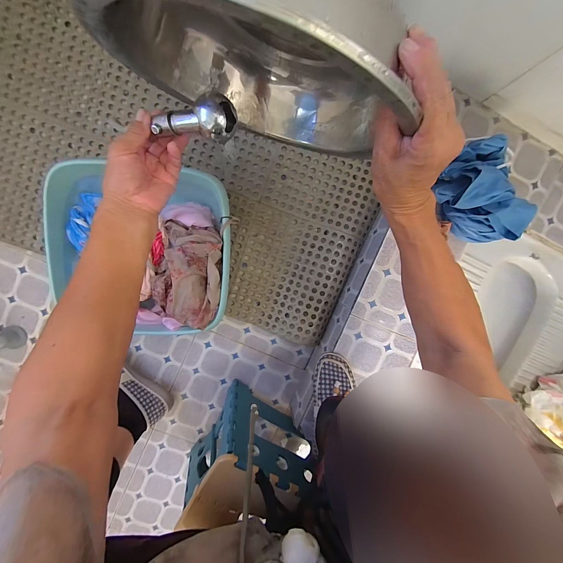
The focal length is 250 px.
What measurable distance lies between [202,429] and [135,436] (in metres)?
0.171

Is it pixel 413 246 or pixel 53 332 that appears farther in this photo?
pixel 413 246

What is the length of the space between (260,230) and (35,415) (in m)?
0.487

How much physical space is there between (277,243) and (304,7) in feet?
1.387

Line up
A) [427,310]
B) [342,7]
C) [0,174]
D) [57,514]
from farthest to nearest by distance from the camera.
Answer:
1. [0,174]
2. [427,310]
3. [342,7]
4. [57,514]

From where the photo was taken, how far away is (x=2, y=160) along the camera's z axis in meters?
0.545

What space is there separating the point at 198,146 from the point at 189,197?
4.59 inches

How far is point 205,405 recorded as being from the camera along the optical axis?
0.659 meters

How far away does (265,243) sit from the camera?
0.614 metres

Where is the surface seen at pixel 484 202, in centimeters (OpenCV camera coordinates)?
(34.9, -13.5, 43.0)

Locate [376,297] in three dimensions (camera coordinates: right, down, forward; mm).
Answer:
(206, 35, 544)

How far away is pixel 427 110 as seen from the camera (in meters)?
0.195

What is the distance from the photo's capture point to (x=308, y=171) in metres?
0.596

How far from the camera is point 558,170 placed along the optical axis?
0.561 m

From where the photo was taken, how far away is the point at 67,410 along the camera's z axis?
0.221 metres

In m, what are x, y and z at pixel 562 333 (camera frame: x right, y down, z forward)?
(0.692, 0.128, 0.618)

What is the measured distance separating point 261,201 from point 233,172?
89 millimetres

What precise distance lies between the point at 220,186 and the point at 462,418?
1.554ft

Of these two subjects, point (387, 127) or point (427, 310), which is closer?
point (387, 127)

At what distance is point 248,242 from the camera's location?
23.86 inches

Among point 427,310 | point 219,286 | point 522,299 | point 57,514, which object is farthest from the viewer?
point 522,299

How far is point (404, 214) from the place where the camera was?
0.906 feet

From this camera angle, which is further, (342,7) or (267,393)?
(267,393)
